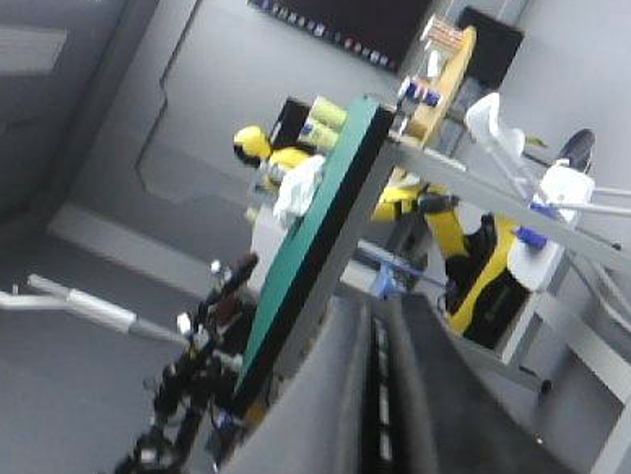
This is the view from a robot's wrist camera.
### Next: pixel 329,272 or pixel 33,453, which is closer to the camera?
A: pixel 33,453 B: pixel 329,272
B

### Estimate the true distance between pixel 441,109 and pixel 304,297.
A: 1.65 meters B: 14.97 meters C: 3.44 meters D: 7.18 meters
A

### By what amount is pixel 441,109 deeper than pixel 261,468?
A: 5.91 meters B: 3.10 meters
B

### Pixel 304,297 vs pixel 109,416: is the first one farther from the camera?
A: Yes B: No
B

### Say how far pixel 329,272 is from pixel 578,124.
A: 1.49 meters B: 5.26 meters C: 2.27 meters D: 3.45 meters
C

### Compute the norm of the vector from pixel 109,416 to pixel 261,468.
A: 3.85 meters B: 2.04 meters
A

